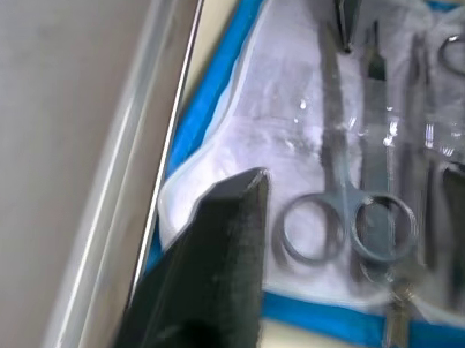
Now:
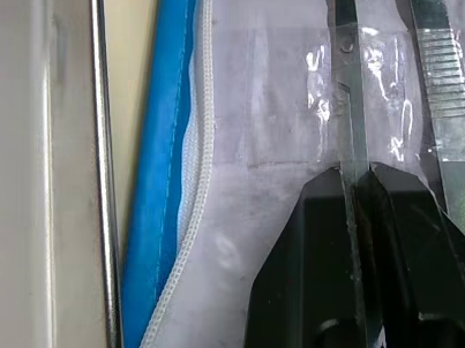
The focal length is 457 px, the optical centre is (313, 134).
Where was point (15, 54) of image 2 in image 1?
[123, 47]
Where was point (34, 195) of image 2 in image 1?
[112, 120]
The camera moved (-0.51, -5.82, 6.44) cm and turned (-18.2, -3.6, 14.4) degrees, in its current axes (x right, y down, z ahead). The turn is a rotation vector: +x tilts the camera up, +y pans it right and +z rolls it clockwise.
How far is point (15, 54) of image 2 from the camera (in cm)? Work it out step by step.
In image 1: (123, 47)
Lens distortion: too large to triangulate
Estimated depth ≈ 12.5 cm
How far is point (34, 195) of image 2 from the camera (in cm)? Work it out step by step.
In image 1: (112, 120)
Lens distortion: too large to triangulate
Estimated depth ≈ 11.2 cm
